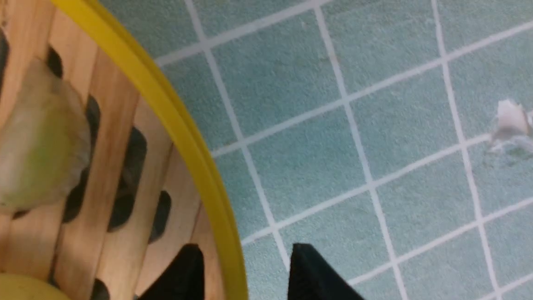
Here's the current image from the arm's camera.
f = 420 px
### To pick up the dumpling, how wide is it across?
~1.0 inches

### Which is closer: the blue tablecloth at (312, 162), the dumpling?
The dumpling

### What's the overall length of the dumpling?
~1.6 inches

